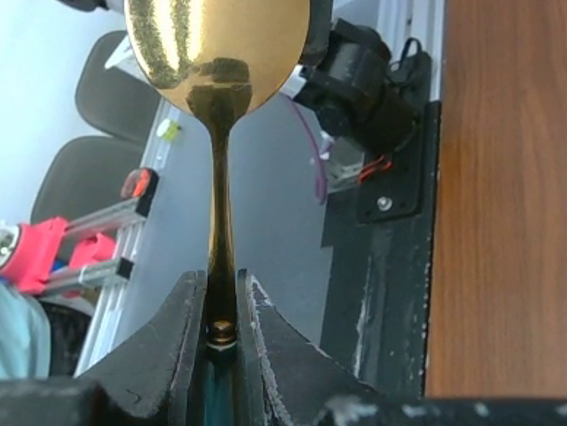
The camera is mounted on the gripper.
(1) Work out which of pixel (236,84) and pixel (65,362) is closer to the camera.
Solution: Pixel (236,84)
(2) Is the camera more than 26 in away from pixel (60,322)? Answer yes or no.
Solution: Yes
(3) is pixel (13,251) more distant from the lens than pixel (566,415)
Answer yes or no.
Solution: Yes
